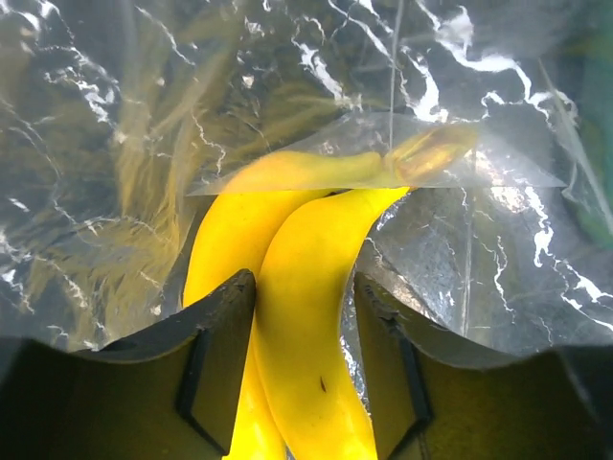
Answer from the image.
[request] Distance the end effector must still advance to come level with the banana at (241,222)?
[reply] Close to 2.7 cm.
[request] I need to center on the banana at (241,222). Shift left or right?
[reply] My answer: left.
